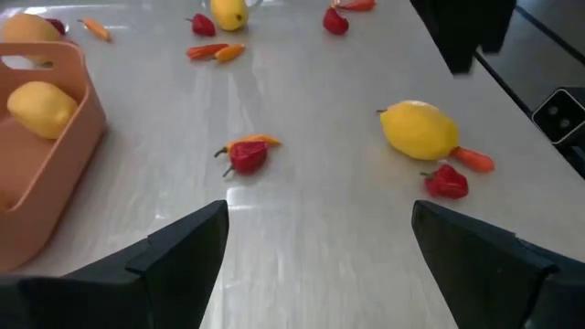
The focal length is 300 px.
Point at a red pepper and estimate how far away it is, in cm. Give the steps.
Location: (445, 182)
Edge pixels: (428, 190), (464, 176)
Size in pixels = sqrt((464 - 428)^2 + (190 - 176)^2) = 39 px
True size: about 3.2 cm
Distance from the camera = focal length * true size / size in pixels = 300 * 3.2 / 39 = 24.6 cm
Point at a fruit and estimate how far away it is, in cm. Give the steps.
Location: (41, 106)
Edge pixels: (26, 127), (54, 86)
Size in pixels = sqrt((54 - 26)^2 + (127 - 86)^2) = 50 px
True size: about 4.6 cm
Distance from the camera = focal length * true size / size in pixels = 300 * 4.6 / 50 = 27.6 cm
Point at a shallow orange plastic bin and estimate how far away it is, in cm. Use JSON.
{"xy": [31, 159], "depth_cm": 28.8}
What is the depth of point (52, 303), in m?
0.039
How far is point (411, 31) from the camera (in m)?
0.437
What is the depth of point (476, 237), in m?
0.075
